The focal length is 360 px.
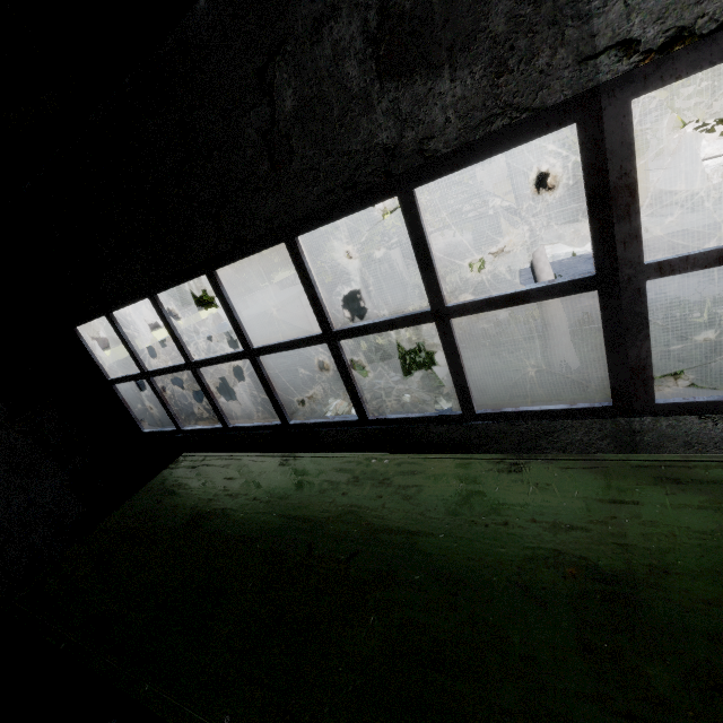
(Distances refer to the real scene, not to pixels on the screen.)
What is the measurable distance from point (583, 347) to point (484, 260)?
13.3m

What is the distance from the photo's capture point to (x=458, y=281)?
66.3ft

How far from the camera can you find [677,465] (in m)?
2.09

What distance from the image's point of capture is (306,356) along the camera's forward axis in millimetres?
13430

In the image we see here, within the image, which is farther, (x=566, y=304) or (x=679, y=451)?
(x=566, y=304)

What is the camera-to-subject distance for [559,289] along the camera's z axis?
2896mm

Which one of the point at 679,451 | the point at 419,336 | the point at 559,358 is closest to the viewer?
the point at 679,451

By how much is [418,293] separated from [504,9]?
17883 millimetres

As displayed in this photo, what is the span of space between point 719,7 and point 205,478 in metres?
5.19

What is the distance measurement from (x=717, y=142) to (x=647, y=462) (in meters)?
24.6

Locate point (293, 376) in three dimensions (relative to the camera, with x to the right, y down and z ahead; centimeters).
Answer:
(-239, 53, 1266)

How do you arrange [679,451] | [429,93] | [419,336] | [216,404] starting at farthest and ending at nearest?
[419,336] > [216,404] > [679,451] > [429,93]

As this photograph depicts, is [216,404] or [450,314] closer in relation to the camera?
[450,314]

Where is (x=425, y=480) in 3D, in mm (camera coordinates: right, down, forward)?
(479, 894, 2711)

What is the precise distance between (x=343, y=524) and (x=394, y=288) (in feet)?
62.8

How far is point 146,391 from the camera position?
39.2 ft

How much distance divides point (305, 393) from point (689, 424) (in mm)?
11229

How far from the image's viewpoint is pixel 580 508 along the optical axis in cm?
207

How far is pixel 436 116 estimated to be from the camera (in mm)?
2660

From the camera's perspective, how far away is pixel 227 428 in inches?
230

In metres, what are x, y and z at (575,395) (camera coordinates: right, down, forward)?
(4.70, 0.76, 7.93)

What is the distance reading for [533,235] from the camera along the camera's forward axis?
791cm

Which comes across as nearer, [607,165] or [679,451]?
[607,165]
